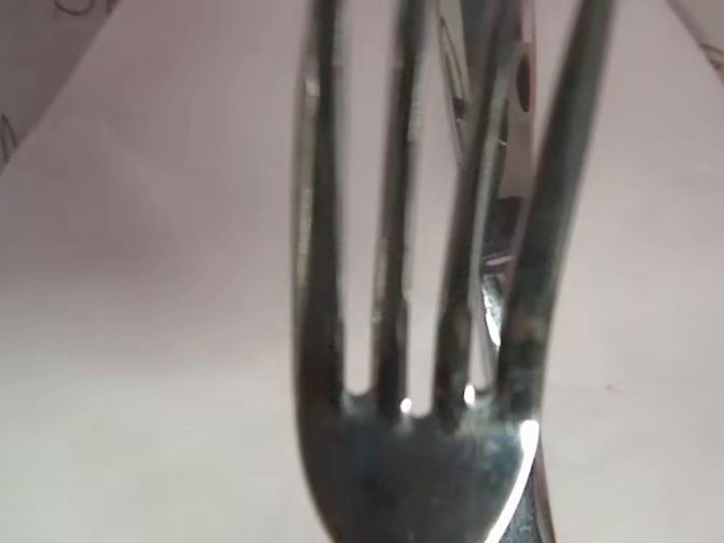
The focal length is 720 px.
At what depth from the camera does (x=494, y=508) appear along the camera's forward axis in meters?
0.08

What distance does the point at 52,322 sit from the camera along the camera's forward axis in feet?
0.39

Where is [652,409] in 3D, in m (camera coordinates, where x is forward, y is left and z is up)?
(0.157, -0.066, -0.029)

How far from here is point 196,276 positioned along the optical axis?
12.3 centimetres

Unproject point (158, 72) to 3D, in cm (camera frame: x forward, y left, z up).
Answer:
(11.2, 3.0, 2.7)

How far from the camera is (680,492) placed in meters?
0.17

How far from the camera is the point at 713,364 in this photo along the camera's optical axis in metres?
0.16

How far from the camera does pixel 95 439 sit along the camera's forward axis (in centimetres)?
12.7

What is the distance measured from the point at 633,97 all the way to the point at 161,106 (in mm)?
82

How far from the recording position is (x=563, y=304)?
5.58 inches

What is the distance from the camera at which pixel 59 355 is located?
0.400 feet

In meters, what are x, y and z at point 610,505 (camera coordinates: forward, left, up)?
(0.163, -0.059, -0.052)

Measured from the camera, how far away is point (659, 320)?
0.15 metres

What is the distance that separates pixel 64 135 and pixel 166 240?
0.02 meters

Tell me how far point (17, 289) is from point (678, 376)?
5.15 inches
